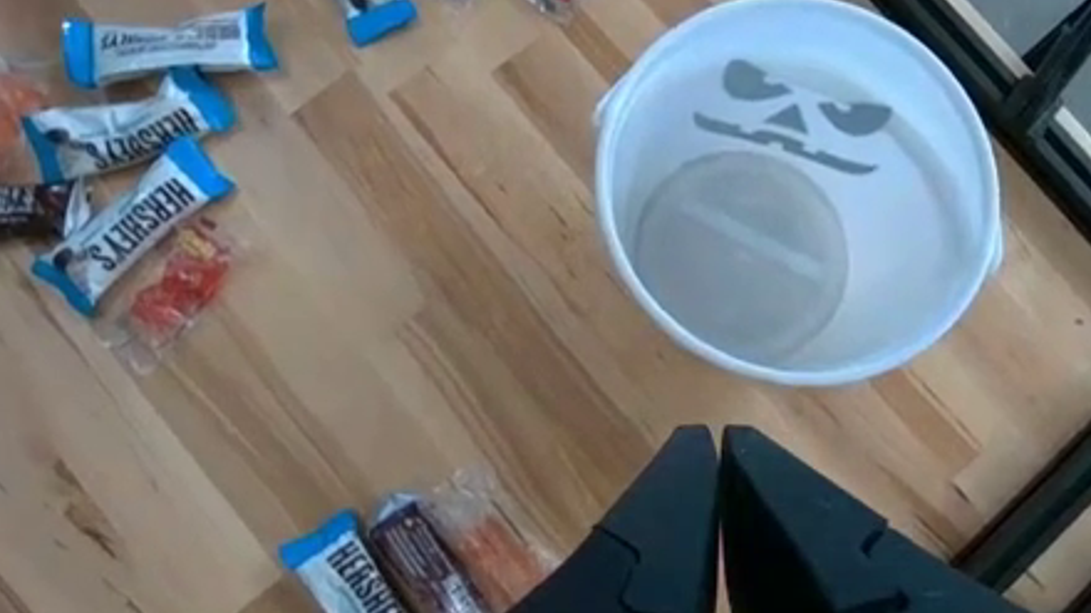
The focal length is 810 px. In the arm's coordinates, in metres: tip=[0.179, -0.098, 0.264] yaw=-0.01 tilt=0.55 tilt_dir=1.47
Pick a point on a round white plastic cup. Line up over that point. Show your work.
Round white plastic cup: at (802, 232)
Going straight down, the gripper lands at: (644, 469)
Offset right in the image: about 0.080 m
Offset up in the image: about 0.118 m
Image right, in the arm's axes = (cos(yaw), sin(yaw)) = (cos(-0.01), sin(-0.01)) = (1.000, -0.010)
Image up, in the arm's axes = (-sin(yaw), cos(yaw)) = (0.010, 1.000)
Move = offset right * image right + offset up * image up = 0.080 * (1.000, -0.010) + 0.118 * (0.010, 1.000) = (0.081, 0.117) m
Goal = tip + move = (0.179, -0.098) + (0.081, 0.117) = (0.260, 0.019) m
Distance to move = sqrt(0.081^2 + 0.117^2) = 0.142 m
Lined up to begin with (within 0.02 m)? 0.142 >= 0.02, so no
